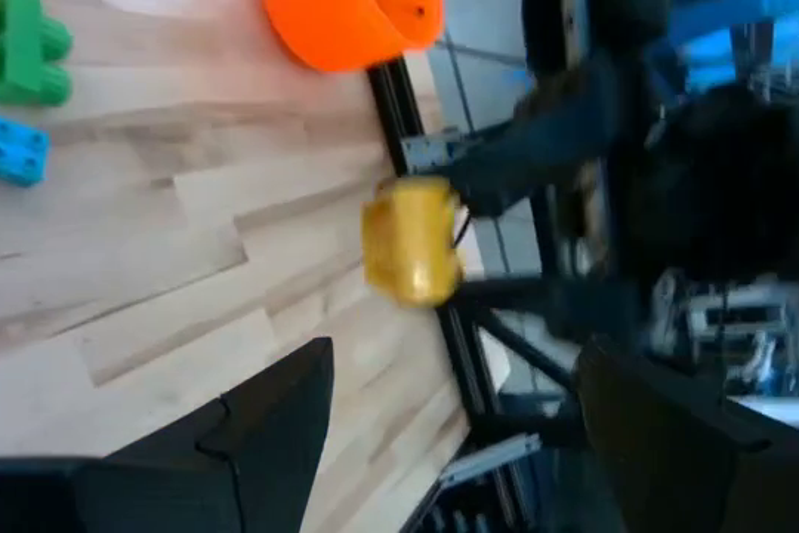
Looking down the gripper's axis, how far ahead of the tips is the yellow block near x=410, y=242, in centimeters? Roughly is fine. 5 centimeters
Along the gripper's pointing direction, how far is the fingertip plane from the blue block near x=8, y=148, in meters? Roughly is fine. 0.19 meters
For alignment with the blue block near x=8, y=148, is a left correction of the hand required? yes
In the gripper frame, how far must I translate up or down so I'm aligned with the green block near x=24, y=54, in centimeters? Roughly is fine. up by 8 centimeters
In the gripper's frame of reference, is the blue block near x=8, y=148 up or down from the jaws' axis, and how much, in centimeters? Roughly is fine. up by 3 centimeters
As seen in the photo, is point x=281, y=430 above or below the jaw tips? below
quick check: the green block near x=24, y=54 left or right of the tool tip left
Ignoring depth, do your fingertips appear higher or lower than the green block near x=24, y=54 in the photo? lower
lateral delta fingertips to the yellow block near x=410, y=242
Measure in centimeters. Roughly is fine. left by 1 centimeter
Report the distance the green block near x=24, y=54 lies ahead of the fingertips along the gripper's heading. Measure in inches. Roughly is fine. 9 inches
